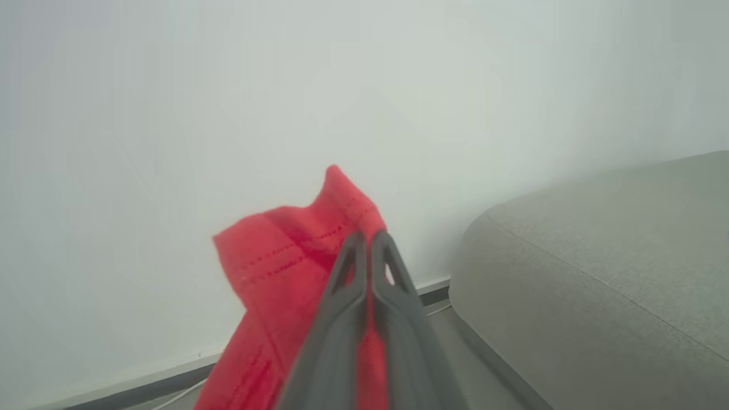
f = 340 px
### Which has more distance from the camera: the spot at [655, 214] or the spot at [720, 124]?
the spot at [720, 124]

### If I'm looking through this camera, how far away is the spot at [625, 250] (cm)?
around 46.2 centimetres

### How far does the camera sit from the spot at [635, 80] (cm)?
around 85.6 centimetres

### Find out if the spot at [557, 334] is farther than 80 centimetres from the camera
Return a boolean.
false

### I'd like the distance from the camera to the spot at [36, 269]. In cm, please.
around 49.2 centimetres

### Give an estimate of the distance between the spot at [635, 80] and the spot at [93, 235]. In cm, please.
around 124.5 centimetres

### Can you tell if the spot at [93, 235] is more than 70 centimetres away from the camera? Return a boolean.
false

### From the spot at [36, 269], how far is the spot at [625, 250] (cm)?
around 87.0 centimetres

